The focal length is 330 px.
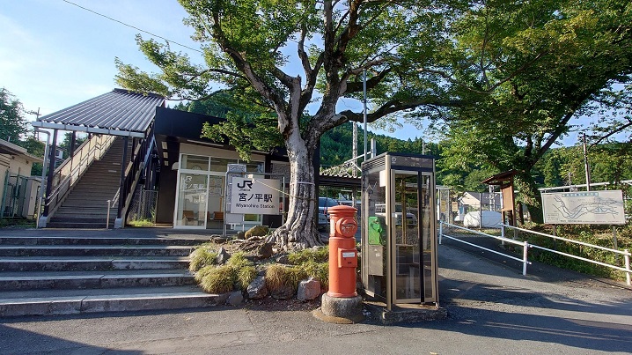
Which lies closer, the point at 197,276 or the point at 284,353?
the point at 284,353

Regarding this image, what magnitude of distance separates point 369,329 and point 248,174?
5.30 metres

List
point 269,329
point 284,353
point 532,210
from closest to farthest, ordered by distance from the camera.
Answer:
point 284,353, point 269,329, point 532,210

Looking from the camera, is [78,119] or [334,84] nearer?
[334,84]

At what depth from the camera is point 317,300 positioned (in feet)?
19.0

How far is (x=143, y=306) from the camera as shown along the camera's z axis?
5.16 meters

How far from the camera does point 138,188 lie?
664 inches

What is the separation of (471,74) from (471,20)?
3966 millimetres

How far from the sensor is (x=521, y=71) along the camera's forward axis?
33.0 feet

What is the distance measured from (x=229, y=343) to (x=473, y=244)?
29.3ft

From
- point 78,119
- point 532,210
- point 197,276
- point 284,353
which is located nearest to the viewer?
point 284,353

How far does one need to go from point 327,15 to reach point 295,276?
6.34 meters

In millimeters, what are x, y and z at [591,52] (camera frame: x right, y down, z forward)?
(8845, -4006, 10719)

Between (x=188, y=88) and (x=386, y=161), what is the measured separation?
681 cm

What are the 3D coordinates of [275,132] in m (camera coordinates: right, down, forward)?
(-1.24, -1.39, 10.38)

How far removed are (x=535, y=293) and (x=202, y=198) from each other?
1080cm

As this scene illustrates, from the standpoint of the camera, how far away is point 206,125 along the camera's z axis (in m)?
10.7

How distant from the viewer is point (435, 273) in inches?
217

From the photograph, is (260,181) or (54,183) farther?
(54,183)

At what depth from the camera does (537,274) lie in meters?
8.36

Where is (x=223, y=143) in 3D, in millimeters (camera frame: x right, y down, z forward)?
(-3378, -1249, 12164)

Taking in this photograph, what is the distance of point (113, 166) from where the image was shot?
1542cm

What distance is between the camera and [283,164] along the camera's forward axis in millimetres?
14133
